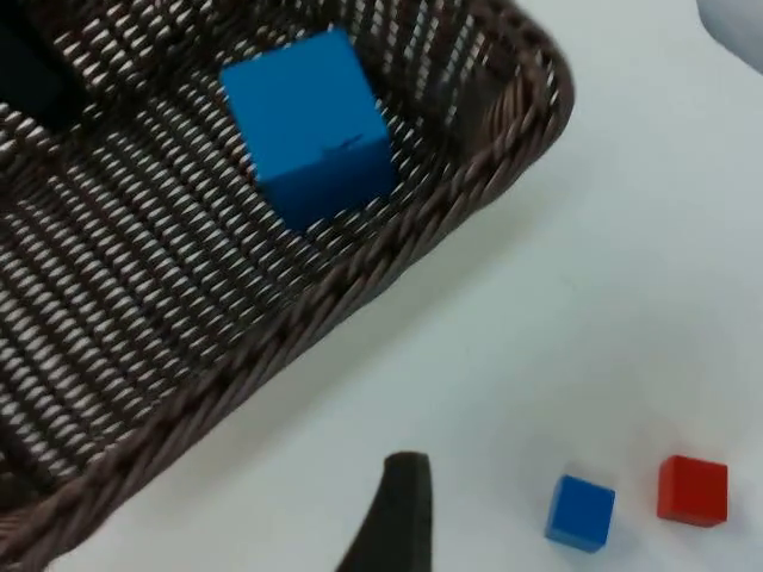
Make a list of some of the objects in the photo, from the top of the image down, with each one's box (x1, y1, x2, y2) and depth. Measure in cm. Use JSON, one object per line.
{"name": "brown wicker basket", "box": [0, 0, 573, 571], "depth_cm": 46.9}
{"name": "red cube", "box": [657, 455, 728, 528], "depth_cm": 38.4}
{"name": "blue cube", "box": [546, 475, 615, 553], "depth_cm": 38.0}

